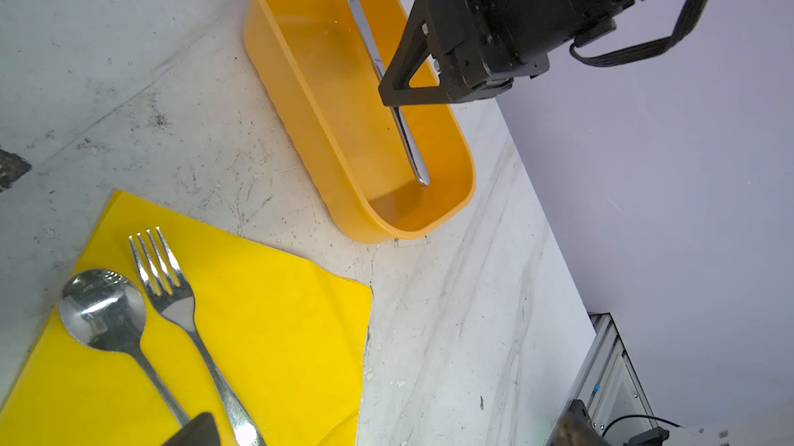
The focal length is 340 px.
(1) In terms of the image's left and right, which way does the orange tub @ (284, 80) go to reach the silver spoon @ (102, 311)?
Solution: left
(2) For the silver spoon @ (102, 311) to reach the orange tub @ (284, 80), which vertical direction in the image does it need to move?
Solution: up
